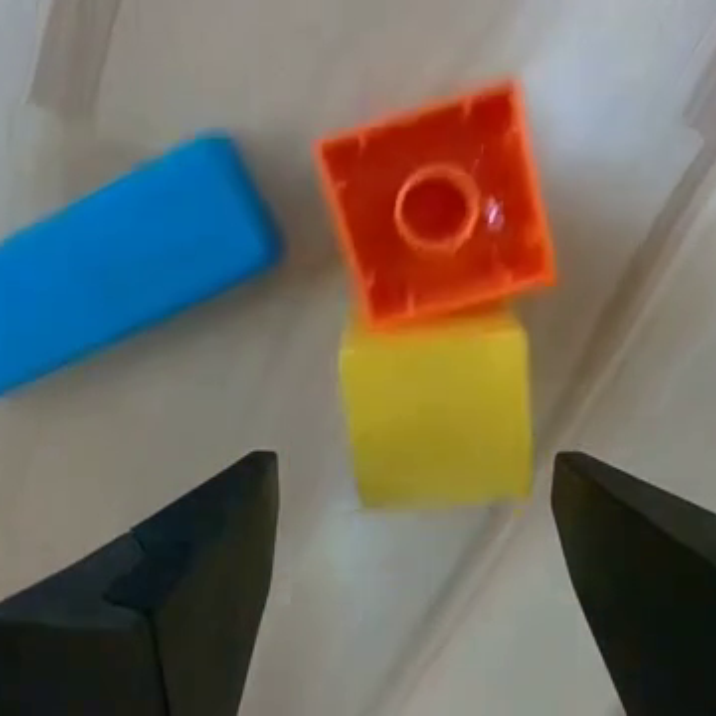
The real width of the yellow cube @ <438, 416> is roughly 3 centimeters.
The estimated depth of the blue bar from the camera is 11 centimeters.
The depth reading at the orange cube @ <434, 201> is 10 centimeters.
